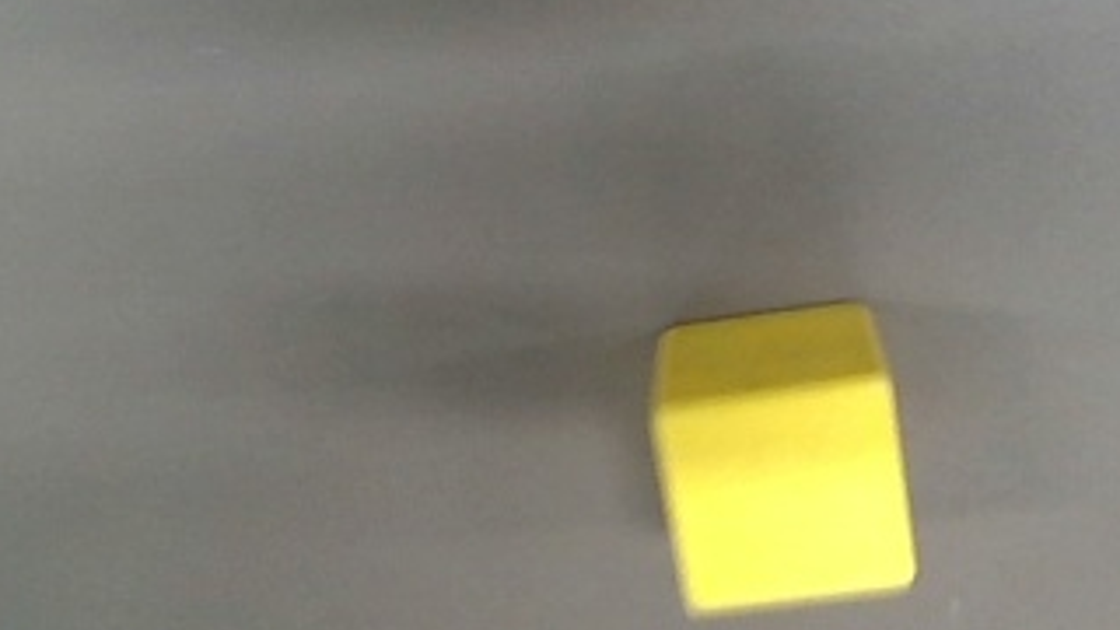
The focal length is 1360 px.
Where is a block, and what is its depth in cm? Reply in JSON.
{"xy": [768, 407], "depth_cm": 26.9}
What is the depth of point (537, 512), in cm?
33.4
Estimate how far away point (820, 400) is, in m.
0.268
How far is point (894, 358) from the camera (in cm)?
31.9
